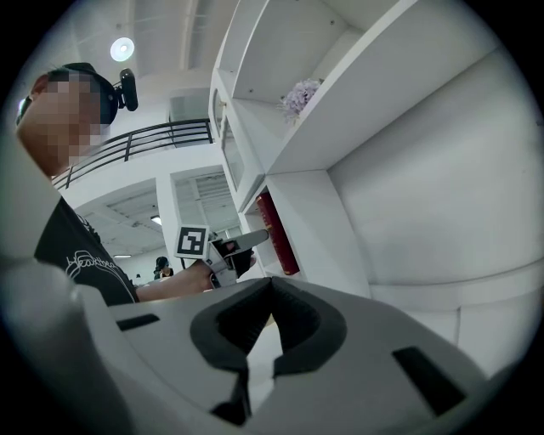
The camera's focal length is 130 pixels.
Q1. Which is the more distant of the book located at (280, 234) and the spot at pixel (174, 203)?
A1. the spot at pixel (174, 203)

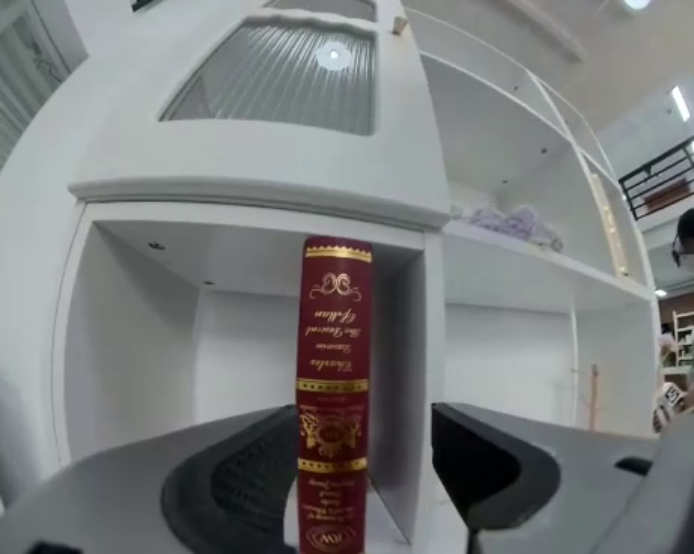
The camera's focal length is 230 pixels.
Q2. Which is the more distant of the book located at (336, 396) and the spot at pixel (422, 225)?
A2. the spot at pixel (422, 225)

